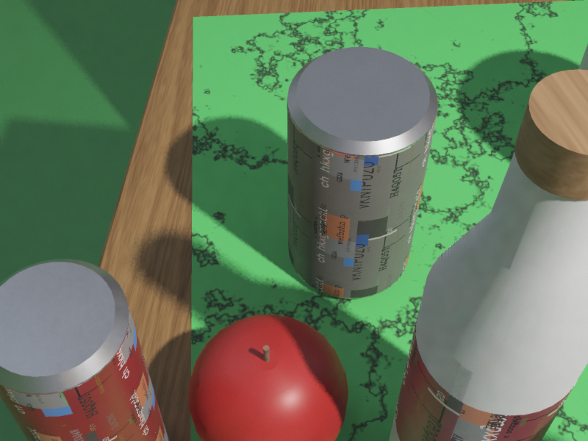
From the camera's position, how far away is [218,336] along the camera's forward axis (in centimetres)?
37.4

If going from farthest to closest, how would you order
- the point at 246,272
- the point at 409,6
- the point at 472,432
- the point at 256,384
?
the point at 409,6, the point at 246,272, the point at 256,384, the point at 472,432

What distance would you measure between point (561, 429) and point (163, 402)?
7.55 inches

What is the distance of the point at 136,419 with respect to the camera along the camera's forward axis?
1.071ft

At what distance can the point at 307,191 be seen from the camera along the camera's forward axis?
38.9 cm

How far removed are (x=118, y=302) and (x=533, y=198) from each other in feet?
0.480

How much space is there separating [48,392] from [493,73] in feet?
1.238

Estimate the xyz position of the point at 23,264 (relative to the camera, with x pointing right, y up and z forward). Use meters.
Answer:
(-0.378, -0.062, 1.190)

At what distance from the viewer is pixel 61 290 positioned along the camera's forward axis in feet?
0.971

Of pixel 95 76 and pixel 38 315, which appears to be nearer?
pixel 38 315

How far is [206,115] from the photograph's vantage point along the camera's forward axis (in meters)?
0.529

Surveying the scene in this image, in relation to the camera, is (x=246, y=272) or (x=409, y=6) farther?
(x=409, y=6)

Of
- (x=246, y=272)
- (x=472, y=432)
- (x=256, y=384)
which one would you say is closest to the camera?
(x=472, y=432)

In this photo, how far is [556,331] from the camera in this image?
0.847 ft

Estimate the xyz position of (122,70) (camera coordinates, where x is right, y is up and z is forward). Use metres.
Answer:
(-0.287, 0.250, 1.423)

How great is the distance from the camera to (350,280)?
1.413 ft

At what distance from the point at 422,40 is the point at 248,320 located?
275mm

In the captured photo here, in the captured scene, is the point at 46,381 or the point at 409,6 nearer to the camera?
the point at 46,381

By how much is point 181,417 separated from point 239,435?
69 millimetres

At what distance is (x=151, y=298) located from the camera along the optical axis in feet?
1.478

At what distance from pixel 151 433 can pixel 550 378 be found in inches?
6.48

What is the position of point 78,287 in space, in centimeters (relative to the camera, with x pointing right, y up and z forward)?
(-7.5, -2.3, 29.7)

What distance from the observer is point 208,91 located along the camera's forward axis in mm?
542
